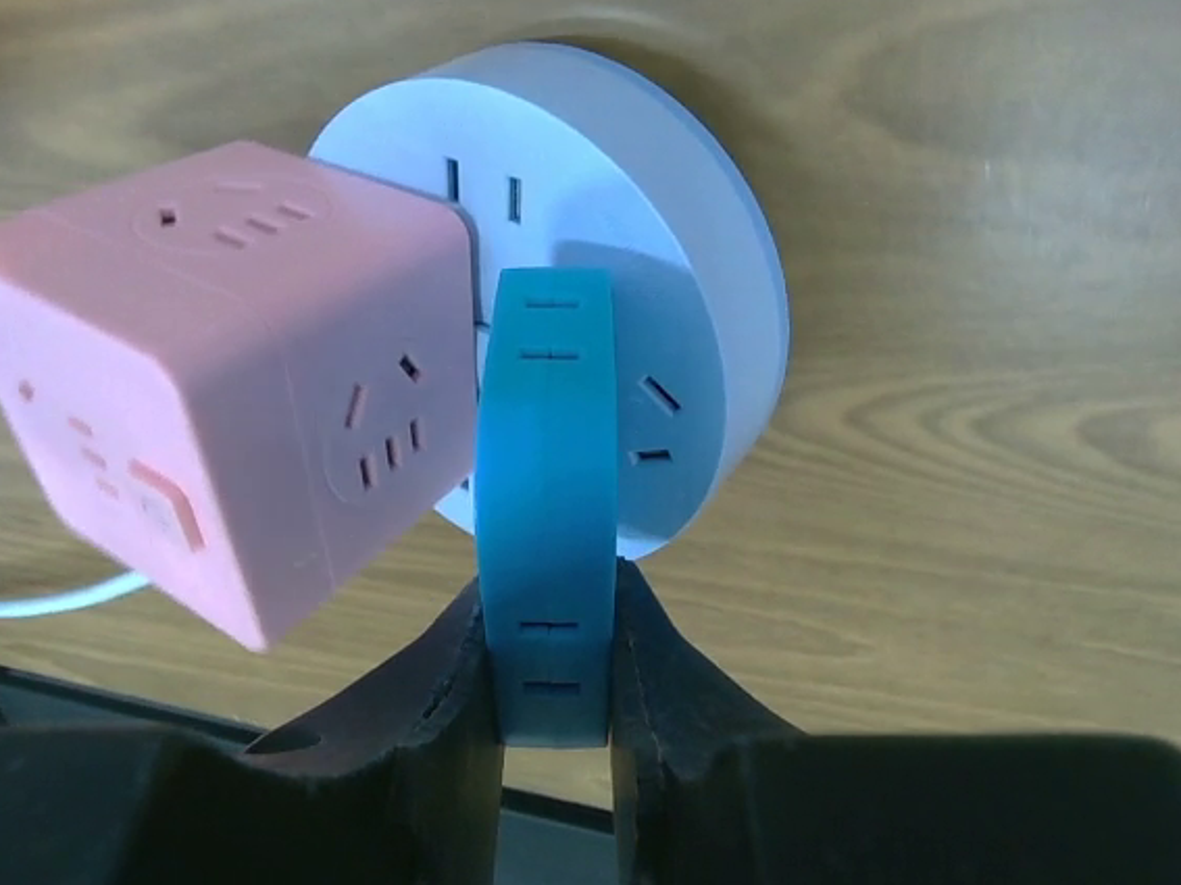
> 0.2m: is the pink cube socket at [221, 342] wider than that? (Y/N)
N
